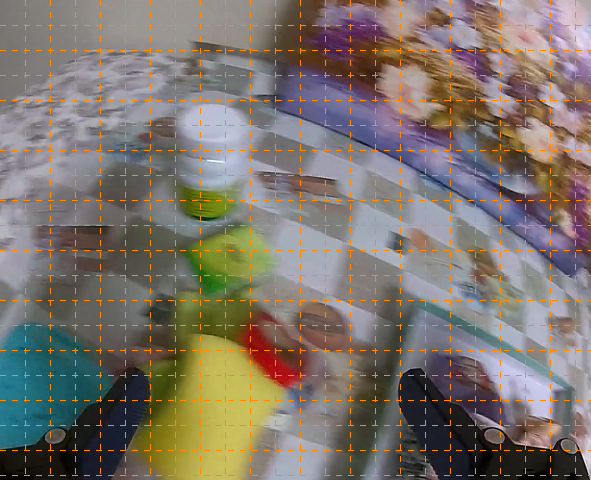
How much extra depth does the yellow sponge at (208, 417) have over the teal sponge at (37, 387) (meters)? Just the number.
0.050
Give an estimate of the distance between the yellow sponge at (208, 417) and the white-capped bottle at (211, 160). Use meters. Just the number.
0.172
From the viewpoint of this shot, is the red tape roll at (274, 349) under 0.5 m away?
yes
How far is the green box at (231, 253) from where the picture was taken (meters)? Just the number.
0.242
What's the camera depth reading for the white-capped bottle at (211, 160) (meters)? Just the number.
0.214
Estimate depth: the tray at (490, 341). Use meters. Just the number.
0.257
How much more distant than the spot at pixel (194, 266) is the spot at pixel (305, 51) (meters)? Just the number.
0.124
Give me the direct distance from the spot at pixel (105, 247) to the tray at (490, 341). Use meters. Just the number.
0.385
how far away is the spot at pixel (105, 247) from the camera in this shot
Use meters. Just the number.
0.242
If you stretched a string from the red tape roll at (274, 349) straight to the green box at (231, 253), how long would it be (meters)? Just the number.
0.088
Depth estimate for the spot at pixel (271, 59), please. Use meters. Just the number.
0.407
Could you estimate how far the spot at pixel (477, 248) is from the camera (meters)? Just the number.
0.354
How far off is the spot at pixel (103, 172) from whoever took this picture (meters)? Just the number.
0.289
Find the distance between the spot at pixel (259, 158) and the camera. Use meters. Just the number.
0.345
